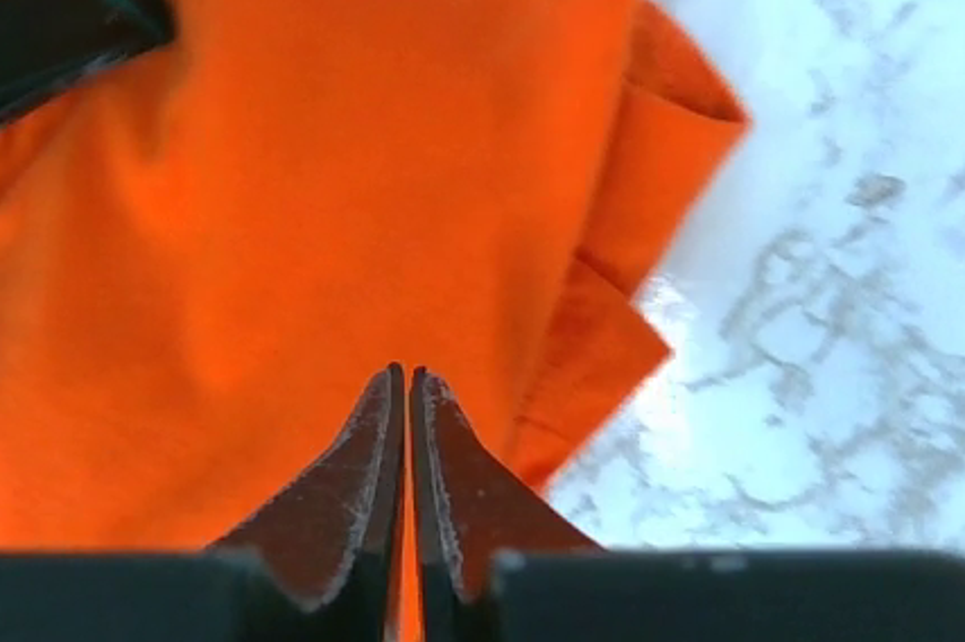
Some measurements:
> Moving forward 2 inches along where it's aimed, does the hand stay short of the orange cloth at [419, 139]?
Yes
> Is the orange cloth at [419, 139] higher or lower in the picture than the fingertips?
Higher
